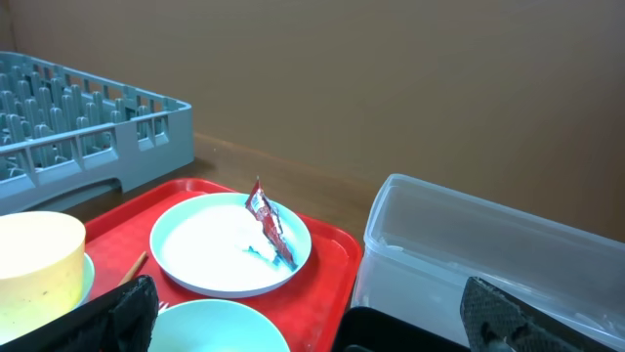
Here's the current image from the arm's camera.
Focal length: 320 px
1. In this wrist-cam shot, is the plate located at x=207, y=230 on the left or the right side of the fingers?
left
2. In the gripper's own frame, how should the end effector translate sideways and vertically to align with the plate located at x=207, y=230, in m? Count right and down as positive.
[-0.131, 0.159]
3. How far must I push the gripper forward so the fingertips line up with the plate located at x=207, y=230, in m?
0.264
